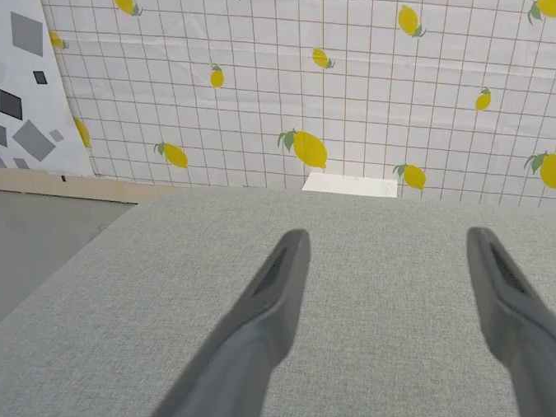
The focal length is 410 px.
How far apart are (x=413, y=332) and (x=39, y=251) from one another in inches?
40.21

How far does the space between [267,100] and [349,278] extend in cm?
68.5

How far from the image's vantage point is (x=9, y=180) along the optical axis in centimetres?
126.8

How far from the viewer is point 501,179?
86.6 centimetres

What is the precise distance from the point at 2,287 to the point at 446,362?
99.9cm

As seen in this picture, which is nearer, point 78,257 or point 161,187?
point 78,257

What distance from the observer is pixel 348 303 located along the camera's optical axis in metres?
0.300

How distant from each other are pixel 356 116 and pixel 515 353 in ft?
2.850

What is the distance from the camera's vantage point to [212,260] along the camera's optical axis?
37.4 centimetres

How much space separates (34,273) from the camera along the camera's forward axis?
39.51 inches

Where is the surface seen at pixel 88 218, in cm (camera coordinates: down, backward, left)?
(2.7, -116.2, 47.7)

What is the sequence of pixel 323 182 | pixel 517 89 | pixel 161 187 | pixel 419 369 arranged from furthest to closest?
pixel 161 187, pixel 323 182, pixel 517 89, pixel 419 369

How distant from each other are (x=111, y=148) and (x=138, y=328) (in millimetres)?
887

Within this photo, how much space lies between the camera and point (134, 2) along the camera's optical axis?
905 mm

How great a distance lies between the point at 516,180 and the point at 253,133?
2.080 feet

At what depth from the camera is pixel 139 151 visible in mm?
1097

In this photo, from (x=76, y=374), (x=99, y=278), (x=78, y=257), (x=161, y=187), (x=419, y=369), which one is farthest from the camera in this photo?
(x=161, y=187)

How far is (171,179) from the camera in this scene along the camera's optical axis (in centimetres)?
111.1

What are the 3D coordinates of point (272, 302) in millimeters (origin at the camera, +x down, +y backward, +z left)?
(19, -83, 1)

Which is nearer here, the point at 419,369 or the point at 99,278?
the point at 419,369

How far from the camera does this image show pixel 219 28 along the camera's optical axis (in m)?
0.882

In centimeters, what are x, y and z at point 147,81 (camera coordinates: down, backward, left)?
(-28.6, -99.3, 28.7)

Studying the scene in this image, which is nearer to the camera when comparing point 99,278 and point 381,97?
point 99,278
